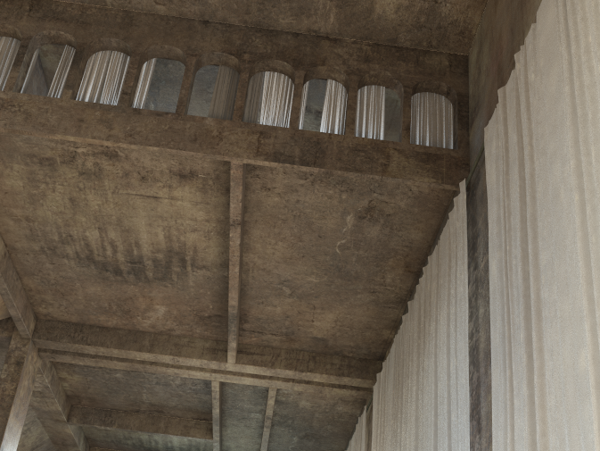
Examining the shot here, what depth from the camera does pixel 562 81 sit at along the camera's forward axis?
7922mm

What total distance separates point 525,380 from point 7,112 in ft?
28.1

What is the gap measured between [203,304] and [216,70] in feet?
16.4

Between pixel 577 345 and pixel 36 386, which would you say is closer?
pixel 577 345

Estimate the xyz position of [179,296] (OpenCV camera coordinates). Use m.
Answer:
(-2.56, 1.50, 16.60)

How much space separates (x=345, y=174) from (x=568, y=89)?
15.6ft

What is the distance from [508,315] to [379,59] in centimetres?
621

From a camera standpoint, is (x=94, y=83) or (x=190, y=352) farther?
(x=190, y=352)

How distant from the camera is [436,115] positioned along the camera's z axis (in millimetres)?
13196

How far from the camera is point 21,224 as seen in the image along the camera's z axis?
14916 millimetres

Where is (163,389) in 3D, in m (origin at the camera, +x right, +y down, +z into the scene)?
(-3.71, 4.44, 20.87)

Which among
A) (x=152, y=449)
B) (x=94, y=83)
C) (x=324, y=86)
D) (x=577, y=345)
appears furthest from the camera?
(x=152, y=449)

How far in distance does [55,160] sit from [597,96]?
29.9 feet

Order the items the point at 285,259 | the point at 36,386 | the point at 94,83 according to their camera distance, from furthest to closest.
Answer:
the point at 36,386, the point at 285,259, the point at 94,83

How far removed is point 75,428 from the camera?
2322 centimetres

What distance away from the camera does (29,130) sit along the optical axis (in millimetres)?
11822

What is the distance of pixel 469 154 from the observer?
40.5ft

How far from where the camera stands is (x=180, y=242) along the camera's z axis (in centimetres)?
1492

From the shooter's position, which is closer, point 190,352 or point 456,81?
point 456,81

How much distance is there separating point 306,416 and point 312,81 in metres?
9.39

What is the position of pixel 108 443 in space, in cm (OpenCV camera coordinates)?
(-631, 712, 2502)

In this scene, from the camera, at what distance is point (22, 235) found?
599 inches

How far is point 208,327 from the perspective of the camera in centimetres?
1765
